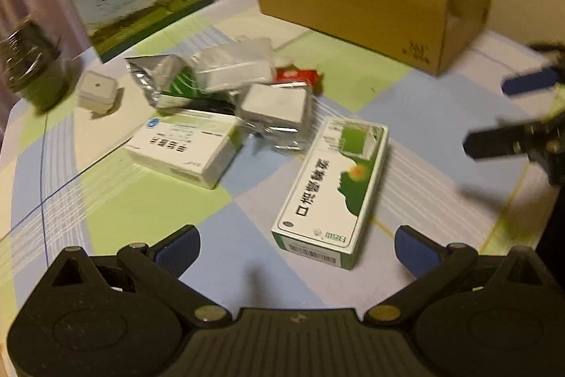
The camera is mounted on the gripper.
1. From this photo, how wide is the green-and-white box at <320, 223>? Answer in a sentence.
Width-wise, the green-and-white box at <320, 223> comes in at 0.06 meters.
